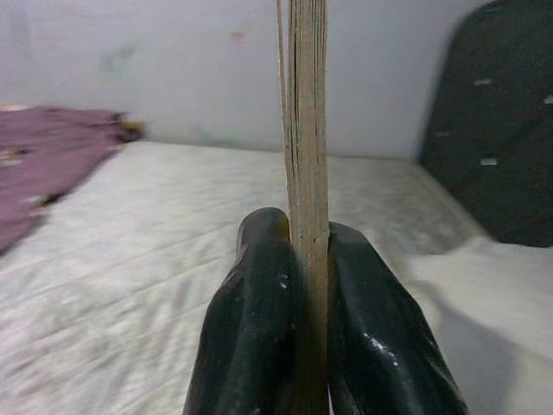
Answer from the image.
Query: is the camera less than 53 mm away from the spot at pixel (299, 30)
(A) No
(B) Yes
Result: (A)
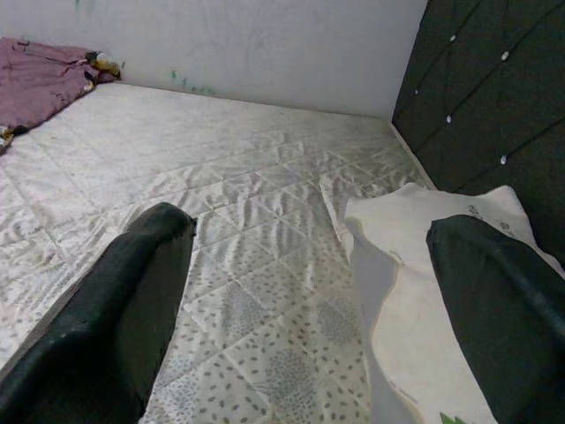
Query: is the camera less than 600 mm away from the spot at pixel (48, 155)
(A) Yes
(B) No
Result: (B)
